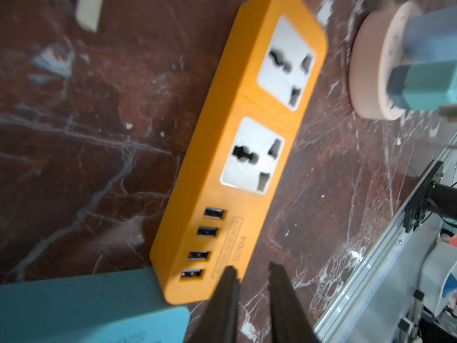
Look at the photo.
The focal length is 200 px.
Which side of the image would the teal plug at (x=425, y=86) move toward on its way to the orange power strip, the left or the right?
A) left
B) right

A) left

If the robot picked up the orange power strip and set it down at the teal plug, would the object move farther from the camera or closer to the camera?
A) closer
B) farther

B) farther

